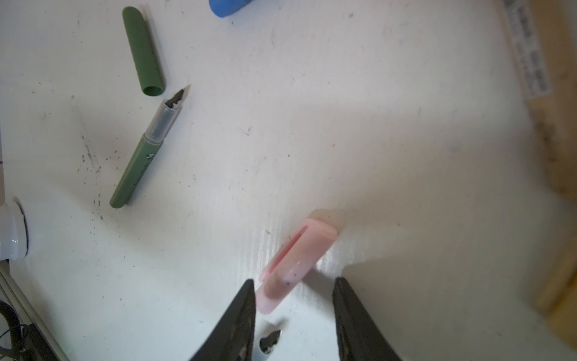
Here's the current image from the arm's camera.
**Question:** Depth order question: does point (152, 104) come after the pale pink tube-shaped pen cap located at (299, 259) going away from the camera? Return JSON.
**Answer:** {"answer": true}

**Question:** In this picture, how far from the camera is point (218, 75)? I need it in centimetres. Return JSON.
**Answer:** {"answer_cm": 11.8}

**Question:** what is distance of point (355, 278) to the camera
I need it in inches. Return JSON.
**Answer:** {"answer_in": 3.7}

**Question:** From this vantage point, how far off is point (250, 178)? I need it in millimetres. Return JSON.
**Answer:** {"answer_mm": 113}

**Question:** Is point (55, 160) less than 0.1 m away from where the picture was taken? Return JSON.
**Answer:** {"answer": false}

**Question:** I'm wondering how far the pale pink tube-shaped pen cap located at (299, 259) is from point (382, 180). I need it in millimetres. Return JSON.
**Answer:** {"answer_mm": 50}

